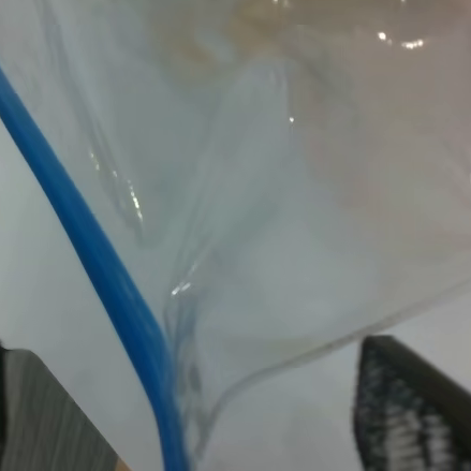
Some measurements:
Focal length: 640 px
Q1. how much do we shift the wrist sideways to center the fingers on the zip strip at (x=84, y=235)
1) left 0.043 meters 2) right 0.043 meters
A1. 1)

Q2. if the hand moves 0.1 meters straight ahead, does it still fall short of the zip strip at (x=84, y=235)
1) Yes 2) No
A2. 1)

